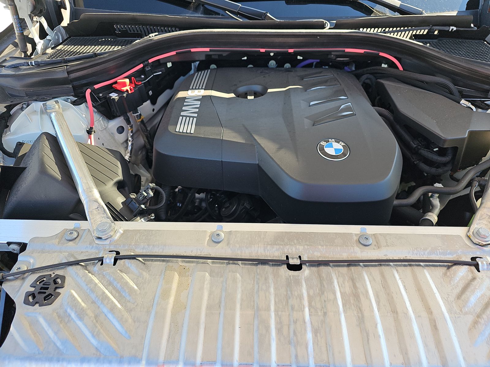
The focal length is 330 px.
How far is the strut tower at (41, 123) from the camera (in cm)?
81.5
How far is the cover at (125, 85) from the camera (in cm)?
84.4
